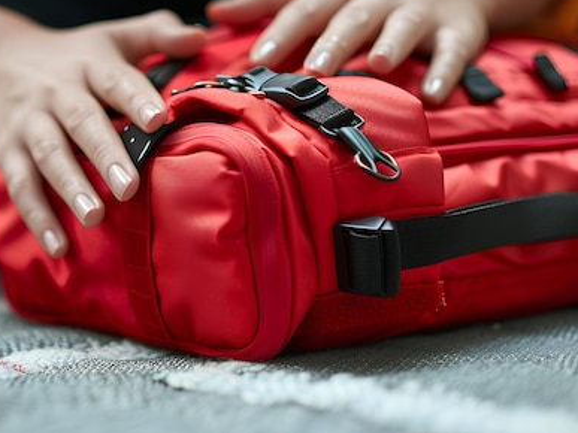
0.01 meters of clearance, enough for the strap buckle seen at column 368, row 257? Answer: No.
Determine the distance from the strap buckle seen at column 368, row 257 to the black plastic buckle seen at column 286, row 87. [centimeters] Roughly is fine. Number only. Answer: 10
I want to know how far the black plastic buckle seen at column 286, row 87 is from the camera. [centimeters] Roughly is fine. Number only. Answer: 82
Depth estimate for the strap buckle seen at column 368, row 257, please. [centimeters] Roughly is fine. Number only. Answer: 78
